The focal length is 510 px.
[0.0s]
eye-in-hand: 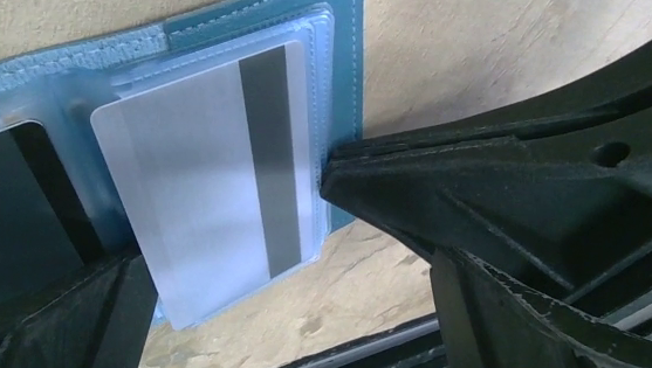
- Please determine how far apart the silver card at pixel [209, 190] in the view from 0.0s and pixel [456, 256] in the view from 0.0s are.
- Just about 6.6 cm.
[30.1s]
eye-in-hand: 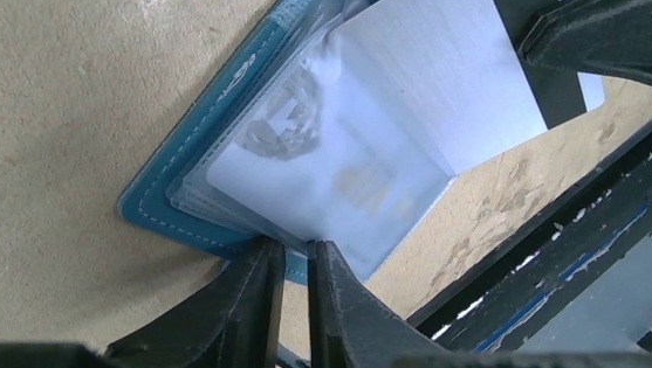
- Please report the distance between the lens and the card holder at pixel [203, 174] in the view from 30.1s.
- Somewhere near 11.9 cm.
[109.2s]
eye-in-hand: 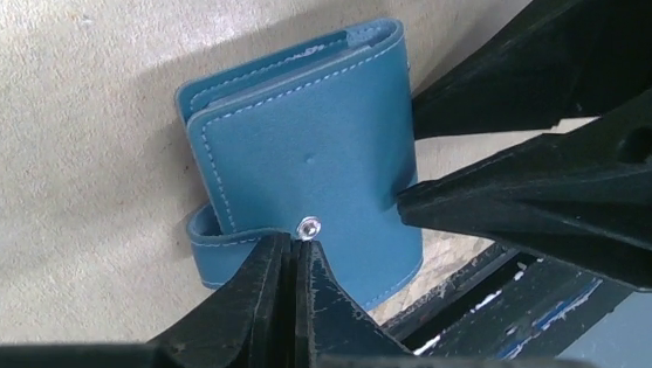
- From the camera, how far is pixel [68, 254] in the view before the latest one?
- It's roughly 11.8 cm from the lens.
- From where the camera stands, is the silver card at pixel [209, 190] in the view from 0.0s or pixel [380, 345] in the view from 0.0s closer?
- It looks like the silver card at pixel [209, 190] in the view from 0.0s is nearer.
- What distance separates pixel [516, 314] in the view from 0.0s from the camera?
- 8.8 cm from the camera.
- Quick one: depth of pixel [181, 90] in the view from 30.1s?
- The depth is 11.0 cm.
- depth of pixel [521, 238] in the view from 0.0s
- 15.2 cm from the camera.
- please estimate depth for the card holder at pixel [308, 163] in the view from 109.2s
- Maybe 15.1 cm.
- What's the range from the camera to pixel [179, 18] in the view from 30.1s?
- I'd say 10.1 cm.
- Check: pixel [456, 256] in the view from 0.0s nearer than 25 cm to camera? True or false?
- true
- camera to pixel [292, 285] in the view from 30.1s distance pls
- 17.3 cm.
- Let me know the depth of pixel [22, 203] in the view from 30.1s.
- The depth is 10.4 cm.
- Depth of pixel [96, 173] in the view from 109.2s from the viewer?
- The depth is 14.4 cm.
